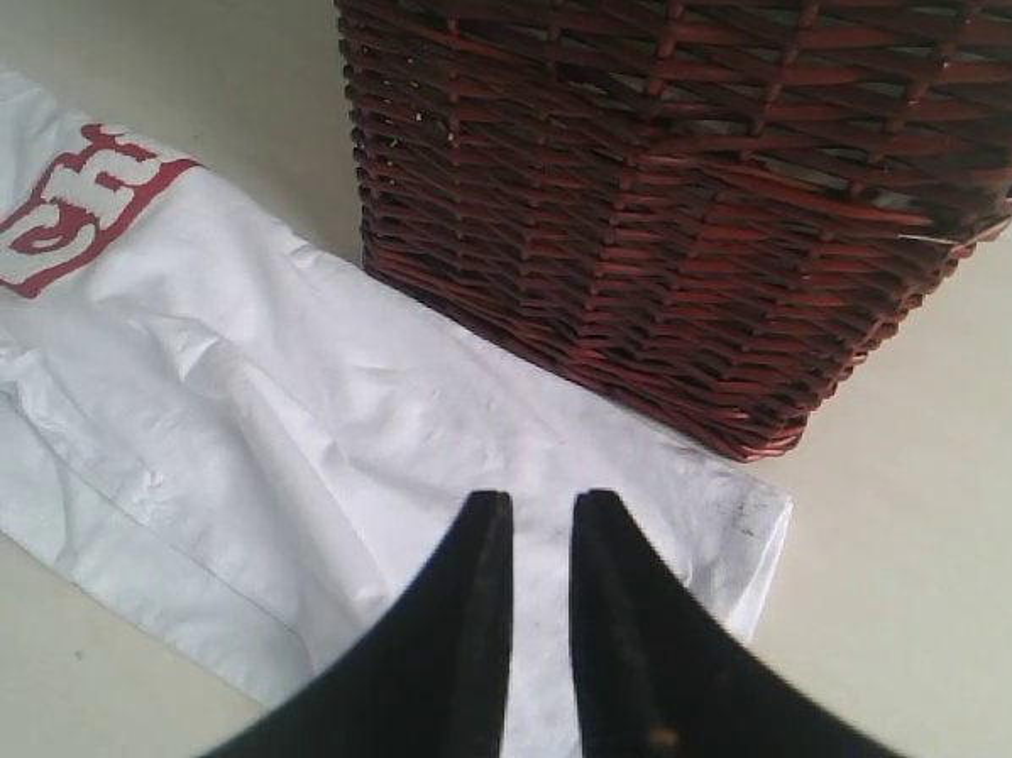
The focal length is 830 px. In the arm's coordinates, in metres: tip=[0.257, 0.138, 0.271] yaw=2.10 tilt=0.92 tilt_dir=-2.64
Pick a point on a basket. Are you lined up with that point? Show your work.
Basket: pixel (682, 173)
Going straight down, the gripper lands at: (500, 753)
Offset right in the image ≈ 0.061 m
Offset up in the image ≈ 0.185 m
Image right, in the arm's axes = (cos(yaw), sin(yaw)) = (cos(2.10), sin(2.10)) = (-0.505, 0.863)
Image up, in the arm's axes = (-sin(yaw), cos(yaw)) = (-0.863, -0.505)
Move = offset right * image right + offset up * image up = 0.061 * (-0.505, 0.863) + 0.185 * (-0.863, -0.505) = (-0.190, -0.041) m
New position = tip + move = (0.257, 0.138) + (-0.190, -0.041) = (0.067, 0.097) m
Distance to move = sqrt((-0.190)^2 + (-0.041)^2) = 0.194 m
Lined up (within 0.02 m)? 0.194 >= 0.02, so no
